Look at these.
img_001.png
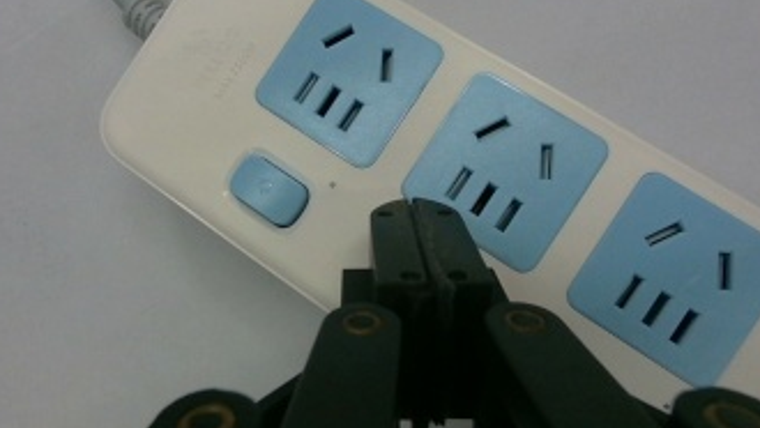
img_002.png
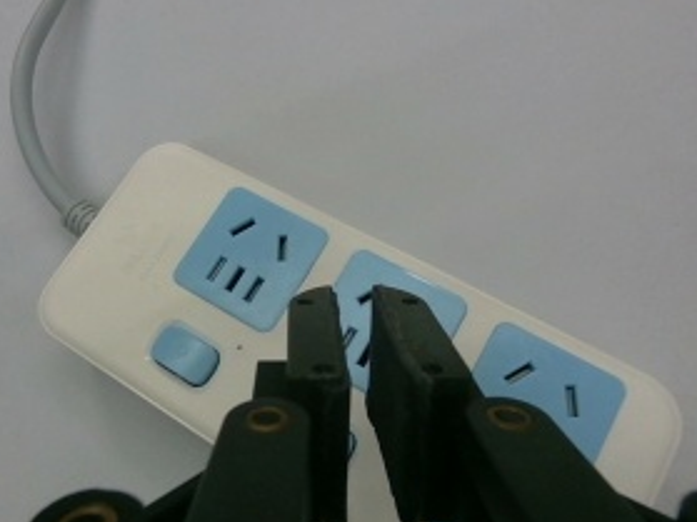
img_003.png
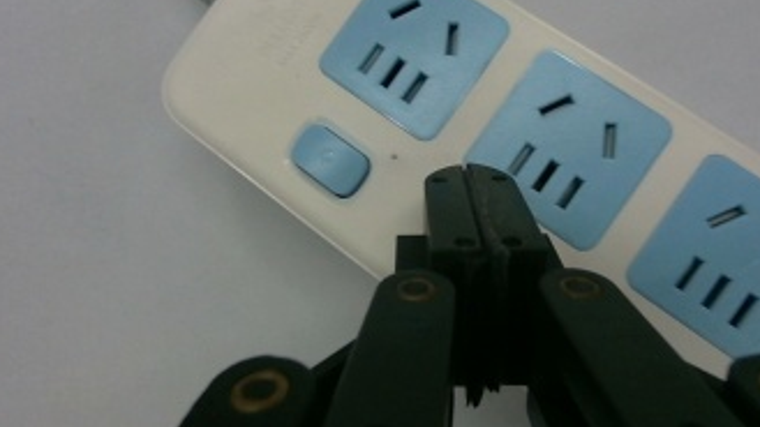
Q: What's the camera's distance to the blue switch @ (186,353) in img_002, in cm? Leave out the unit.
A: 14.6
